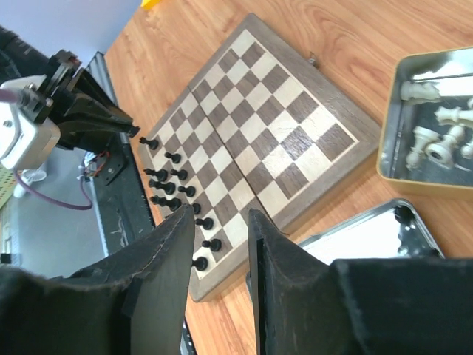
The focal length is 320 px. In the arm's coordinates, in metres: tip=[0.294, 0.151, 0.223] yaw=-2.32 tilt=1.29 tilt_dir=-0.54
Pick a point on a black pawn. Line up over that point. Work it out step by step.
Black pawn: at (176, 157)
Spot straight below the gripper: (350, 253)
Gap right in the picture ≈ -0.228 m
Gap up in the picture ≈ 0.150 m
Picture right, in the arm's axes = (cos(yaw), sin(yaw)) = (cos(-2.32), sin(-2.32)) = (-0.681, -0.732)
Picture up, in the arm's axes = (-sin(yaw), cos(yaw)) = (0.732, -0.681)
Move = gap right * picture right + gap up * picture up = -0.228 * (-0.681, -0.732) + 0.150 * (0.732, -0.681) = (0.265, 0.065) m
New position = tip + move = (0.294, 0.151) + (0.265, 0.065) = (0.559, 0.216) m
Length of the move = sqrt(0.265^2 + 0.065^2) = 0.273 m
Already lined up (within 0.02 m)? 0.273 >= 0.02, so no
